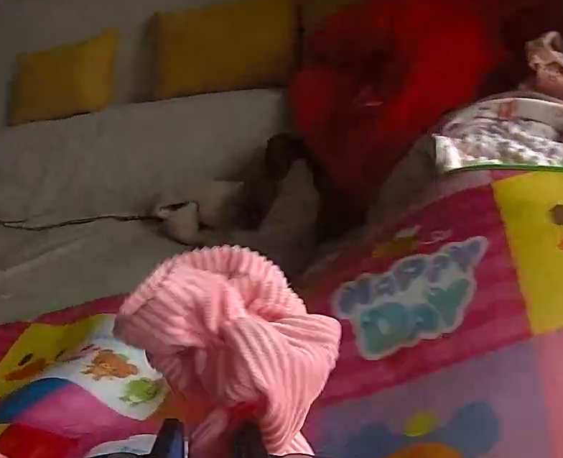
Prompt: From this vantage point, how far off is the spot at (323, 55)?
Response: About 104.8 cm from the camera.

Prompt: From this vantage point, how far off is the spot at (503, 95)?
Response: About 73.7 cm from the camera.

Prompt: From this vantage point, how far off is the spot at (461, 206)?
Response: About 49.0 cm from the camera.

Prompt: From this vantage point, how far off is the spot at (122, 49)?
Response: About 142.3 cm from the camera.

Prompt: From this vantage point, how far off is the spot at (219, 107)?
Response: About 119.7 cm from the camera.

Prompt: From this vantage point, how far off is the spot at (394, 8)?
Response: About 89.7 cm from the camera.

